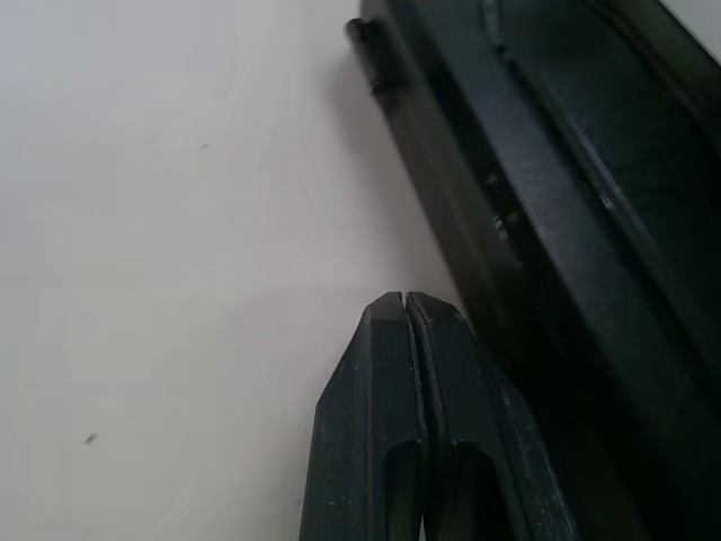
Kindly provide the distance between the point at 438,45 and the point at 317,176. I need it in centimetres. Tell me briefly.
approx 4.6 centimetres
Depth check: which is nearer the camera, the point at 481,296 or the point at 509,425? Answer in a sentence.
The point at 509,425 is the nearer one.
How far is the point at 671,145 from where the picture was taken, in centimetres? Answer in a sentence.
That's 8.9 centimetres.
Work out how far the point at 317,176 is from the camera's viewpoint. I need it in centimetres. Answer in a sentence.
Its depth is about 12.2 centimetres.
